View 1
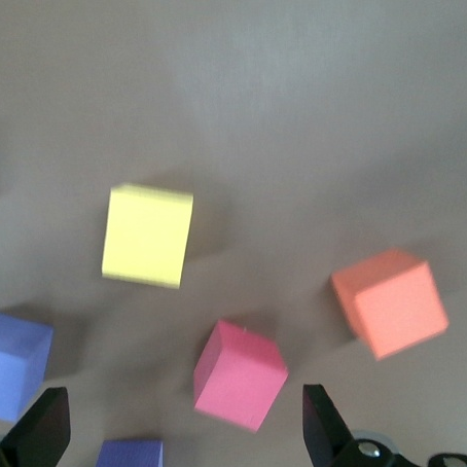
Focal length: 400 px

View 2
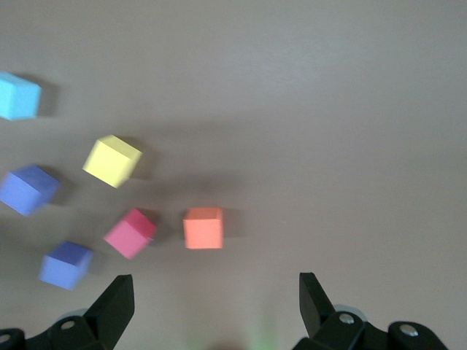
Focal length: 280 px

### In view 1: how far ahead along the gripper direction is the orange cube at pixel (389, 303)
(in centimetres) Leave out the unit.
14.8

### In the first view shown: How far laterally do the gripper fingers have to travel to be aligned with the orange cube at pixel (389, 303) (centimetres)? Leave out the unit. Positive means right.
+15.2

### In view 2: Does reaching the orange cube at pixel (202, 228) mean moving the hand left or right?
left

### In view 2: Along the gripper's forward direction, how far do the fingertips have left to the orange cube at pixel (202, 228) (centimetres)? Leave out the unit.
35.2

